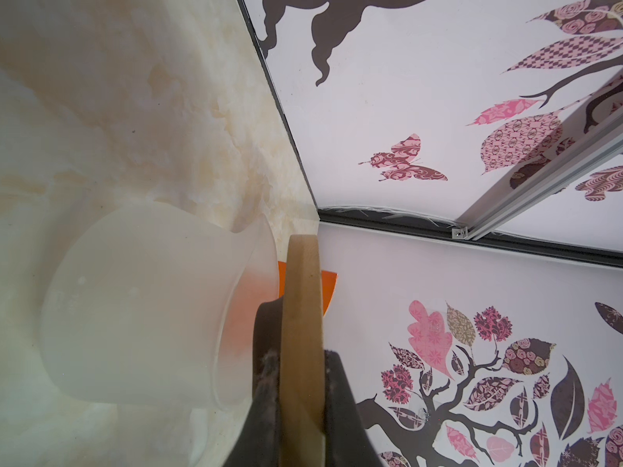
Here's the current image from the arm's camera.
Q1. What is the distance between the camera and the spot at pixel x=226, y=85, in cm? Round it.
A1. about 22cm

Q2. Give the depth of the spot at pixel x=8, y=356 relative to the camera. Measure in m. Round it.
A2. about 0.10m

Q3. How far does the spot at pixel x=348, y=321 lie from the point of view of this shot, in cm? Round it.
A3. about 76cm

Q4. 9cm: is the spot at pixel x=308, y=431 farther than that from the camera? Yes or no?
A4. no

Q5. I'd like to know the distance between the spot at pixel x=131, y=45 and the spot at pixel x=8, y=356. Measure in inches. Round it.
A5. about 6in

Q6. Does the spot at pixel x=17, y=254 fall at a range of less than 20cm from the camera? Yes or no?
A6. yes

